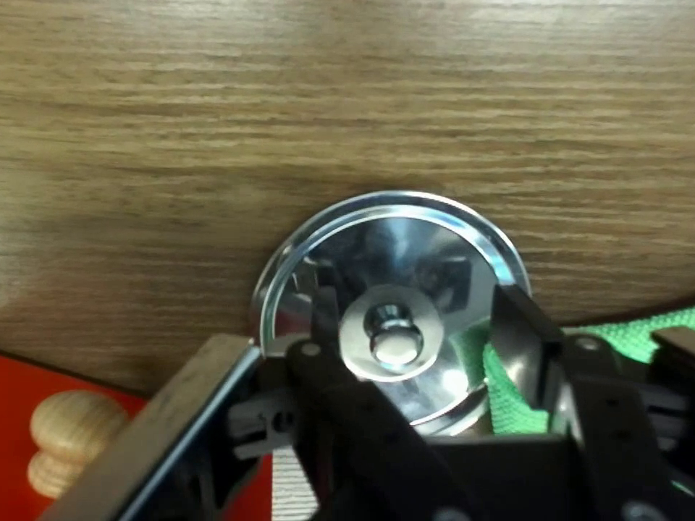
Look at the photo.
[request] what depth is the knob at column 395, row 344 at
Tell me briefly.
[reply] Around 17.5 cm.
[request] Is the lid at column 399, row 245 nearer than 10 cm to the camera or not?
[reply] No
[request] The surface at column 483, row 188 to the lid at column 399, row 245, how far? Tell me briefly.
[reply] Approximately 3.5 cm.
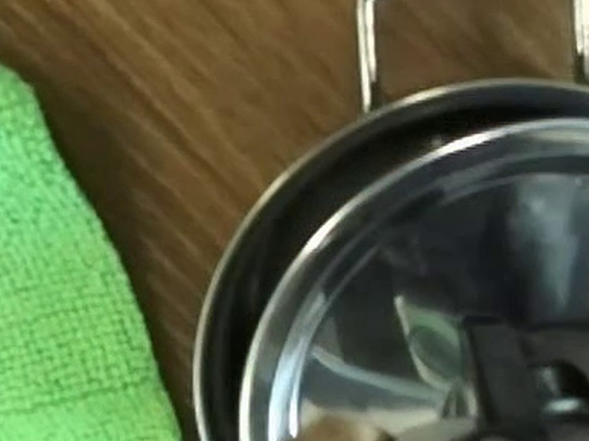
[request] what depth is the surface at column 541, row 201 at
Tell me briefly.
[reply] Around 16.6 cm.
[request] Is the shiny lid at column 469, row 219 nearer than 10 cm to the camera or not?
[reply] No
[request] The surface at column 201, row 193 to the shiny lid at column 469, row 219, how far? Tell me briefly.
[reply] Approximately 6.0 cm.
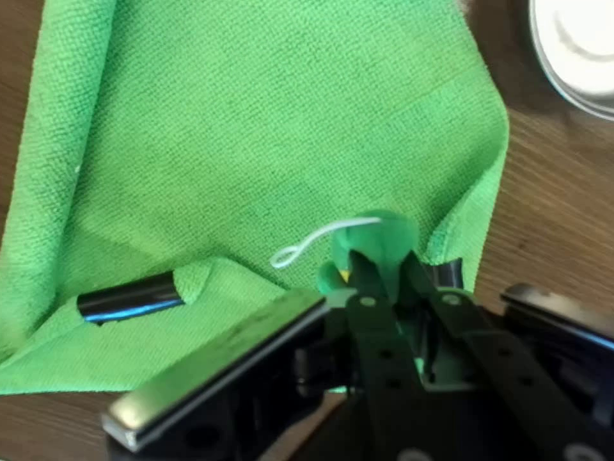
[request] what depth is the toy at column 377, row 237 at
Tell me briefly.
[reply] Around 16.8 cm.
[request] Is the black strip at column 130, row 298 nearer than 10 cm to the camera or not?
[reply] No
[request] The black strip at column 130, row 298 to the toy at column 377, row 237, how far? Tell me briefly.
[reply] Approximately 12.9 cm.
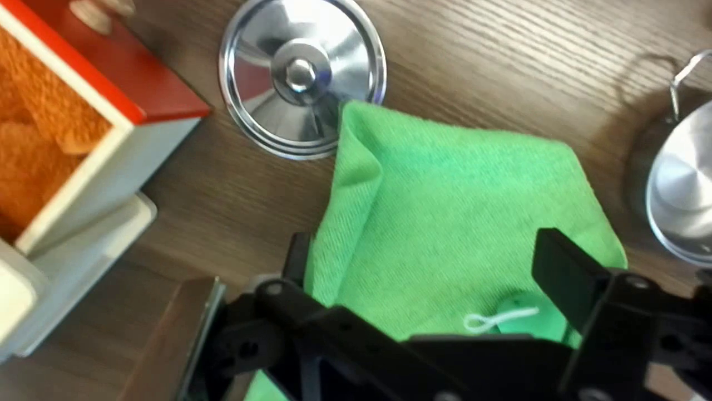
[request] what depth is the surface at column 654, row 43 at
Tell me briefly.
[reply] Around 23.7 cm.
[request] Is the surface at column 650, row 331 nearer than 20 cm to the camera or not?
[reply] Yes
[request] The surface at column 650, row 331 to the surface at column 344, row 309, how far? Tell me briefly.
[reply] Approximately 7.1 cm.
